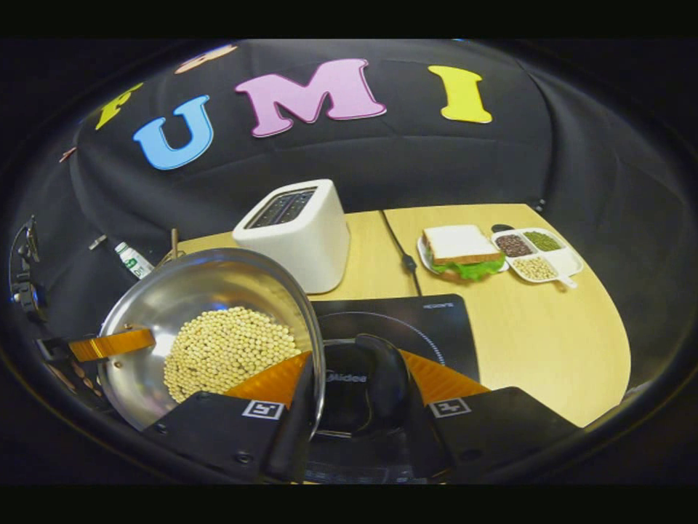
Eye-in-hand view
Is the distance from the camera to the white toaster at (297, 233) greater than the distance to point (406, 330)? (yes/no) -> yes
Order point (221, 315) and point (455, 175) by distance to the camera: which is closest? -> point (221, 315)
Say whether point (201, 180) is located less than 30 in from the camera that shot this. (yes/no) -> yes
Quick check: how far is point (201, 180) from the white toaster at (297, 233)? -> ~20.9 in
What depth does the camera see point (278, 175) at? -> ~20.7 in
How far from the camera would you say point (406, 151) is? -> ~18.4 in
Work out how far point (371, 215) is from the camera's viewpoint. -> ~19.6 in
